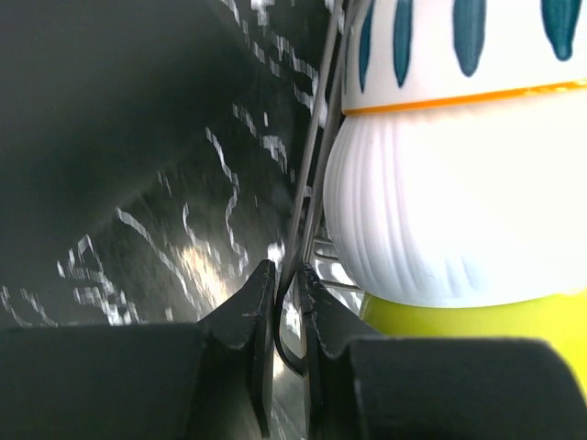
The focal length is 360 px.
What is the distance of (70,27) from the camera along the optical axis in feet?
0.664

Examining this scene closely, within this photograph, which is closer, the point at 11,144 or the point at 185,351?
the point at 185,351

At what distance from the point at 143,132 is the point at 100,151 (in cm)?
2.9

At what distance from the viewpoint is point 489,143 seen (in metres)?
0.084

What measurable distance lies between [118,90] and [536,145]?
0.214m

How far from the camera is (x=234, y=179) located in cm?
22.5

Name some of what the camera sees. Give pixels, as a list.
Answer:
- dish rack (316, 137)

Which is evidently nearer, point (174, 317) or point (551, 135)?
point (551, 135)

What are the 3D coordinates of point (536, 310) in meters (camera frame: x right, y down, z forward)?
(0.063, 0.023, 0.092)

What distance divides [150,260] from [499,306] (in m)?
0.202

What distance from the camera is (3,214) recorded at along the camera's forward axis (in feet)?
0.723

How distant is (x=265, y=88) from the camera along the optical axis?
215mm

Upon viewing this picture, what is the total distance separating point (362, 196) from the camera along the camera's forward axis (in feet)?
0.331

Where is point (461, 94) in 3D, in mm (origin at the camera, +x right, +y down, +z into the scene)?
(39, -30, 84)

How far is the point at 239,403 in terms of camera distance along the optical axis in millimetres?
59

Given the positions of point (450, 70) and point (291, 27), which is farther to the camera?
point (291, 27)

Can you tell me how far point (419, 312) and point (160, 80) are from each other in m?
0.194

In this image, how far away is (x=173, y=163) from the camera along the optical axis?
0.724 feet
